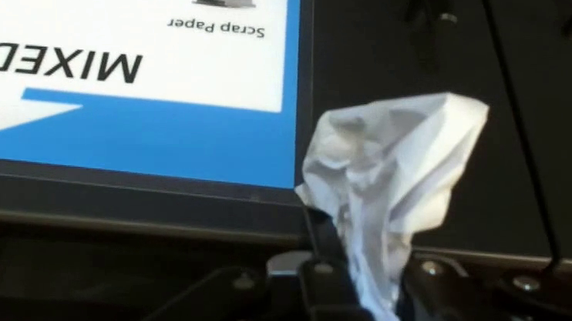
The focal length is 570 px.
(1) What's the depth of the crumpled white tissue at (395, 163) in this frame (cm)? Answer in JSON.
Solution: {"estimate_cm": 14.8}
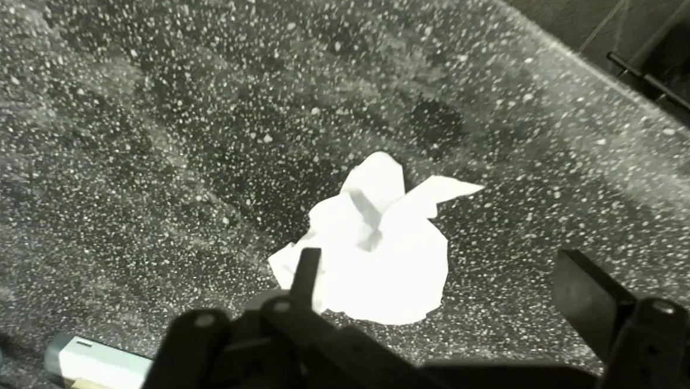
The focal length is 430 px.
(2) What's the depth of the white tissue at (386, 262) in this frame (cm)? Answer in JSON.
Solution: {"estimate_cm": 30.2}
